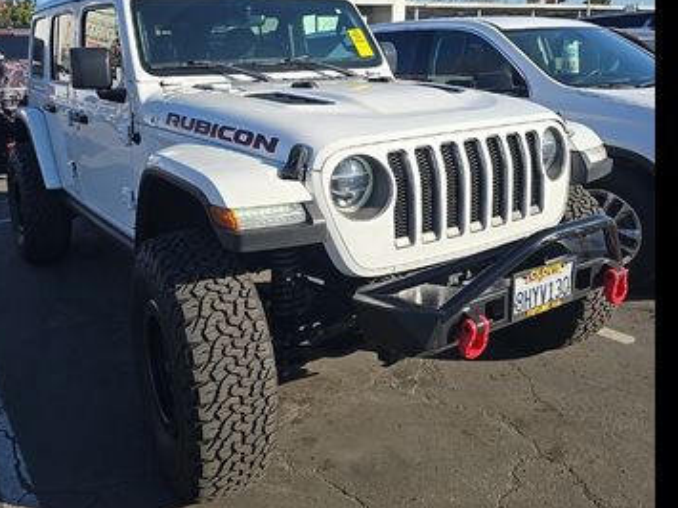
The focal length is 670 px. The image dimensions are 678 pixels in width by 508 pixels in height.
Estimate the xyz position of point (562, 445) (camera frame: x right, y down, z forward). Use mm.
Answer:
(929, 789, 2962)

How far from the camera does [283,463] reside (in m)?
2.84

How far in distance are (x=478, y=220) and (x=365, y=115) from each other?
0.60 m

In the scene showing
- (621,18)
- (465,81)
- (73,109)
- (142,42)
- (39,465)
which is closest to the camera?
(39,465)

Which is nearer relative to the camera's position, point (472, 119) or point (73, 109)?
point (472, 119)

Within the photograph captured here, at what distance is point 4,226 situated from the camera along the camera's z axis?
21.6 feet

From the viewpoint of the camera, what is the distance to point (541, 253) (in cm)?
272

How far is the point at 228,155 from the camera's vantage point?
2.57m

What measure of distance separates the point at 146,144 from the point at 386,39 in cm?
359

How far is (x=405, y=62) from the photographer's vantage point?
235 inches

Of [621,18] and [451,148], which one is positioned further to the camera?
[621,18]

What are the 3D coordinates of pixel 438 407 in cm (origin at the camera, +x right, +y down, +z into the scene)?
(46, 70, 324)

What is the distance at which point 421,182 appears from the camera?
8.05 ft

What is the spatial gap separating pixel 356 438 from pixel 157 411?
0.86 meters

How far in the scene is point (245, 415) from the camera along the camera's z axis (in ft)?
7.71

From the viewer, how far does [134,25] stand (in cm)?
335

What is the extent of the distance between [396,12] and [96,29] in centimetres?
3000

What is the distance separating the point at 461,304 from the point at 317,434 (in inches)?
43.3

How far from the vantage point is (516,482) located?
272 cm

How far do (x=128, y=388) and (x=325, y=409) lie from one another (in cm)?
99

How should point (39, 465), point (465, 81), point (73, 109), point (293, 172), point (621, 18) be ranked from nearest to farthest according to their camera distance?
point (293, 172) < point (39, 465) < point (73, 109) < point (465, 81) < point (621, 18)

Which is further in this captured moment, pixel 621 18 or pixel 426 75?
pixel 621 18

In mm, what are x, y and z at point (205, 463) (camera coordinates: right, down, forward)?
(-457, 706, 2377)
